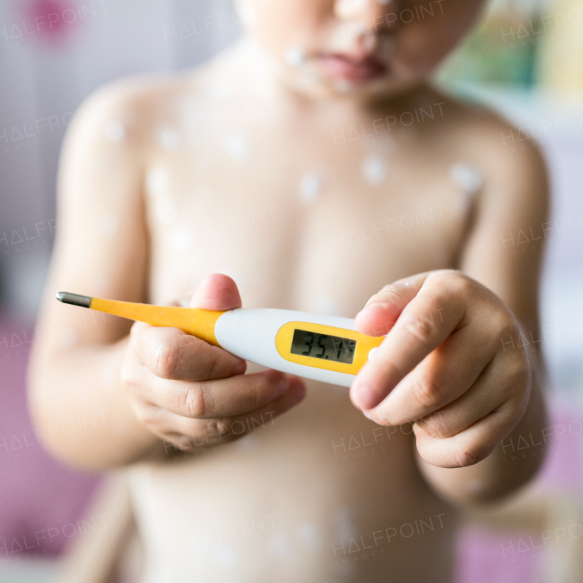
The digital thermometer sits 16.4 cm from the camera.
By my estimate, the spot at pixel (91, 422) is 20.7 cm from the camera.
By my estimate, the spot at pixel (370, 515) is 21.7 cm from the camera.
The spot at pixel (456, 243) lies at roughly 21.3 cm from the camera.
As the crow flies, the spot at pixel (498, 138) to the digital thermometer at (260, 336) is 9.0 cm.
The direct distance between the spot at pixel (456, 243) and the spot at pixel (91, 422) works out to 9.2 cm.
The camera's distance to the spot at pixel (498, 138) comes out to 22.2 cm.
